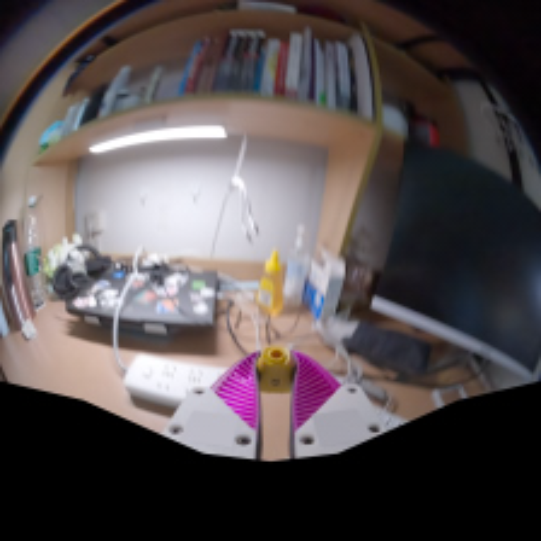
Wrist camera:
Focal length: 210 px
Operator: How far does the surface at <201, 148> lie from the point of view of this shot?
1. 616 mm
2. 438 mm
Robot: 1
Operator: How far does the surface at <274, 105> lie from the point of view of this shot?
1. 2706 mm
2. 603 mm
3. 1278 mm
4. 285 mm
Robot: 4
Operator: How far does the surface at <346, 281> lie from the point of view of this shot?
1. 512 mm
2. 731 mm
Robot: 1
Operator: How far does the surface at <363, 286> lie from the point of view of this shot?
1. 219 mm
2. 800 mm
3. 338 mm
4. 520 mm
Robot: 4
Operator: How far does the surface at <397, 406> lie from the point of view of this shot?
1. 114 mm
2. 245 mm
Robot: 2
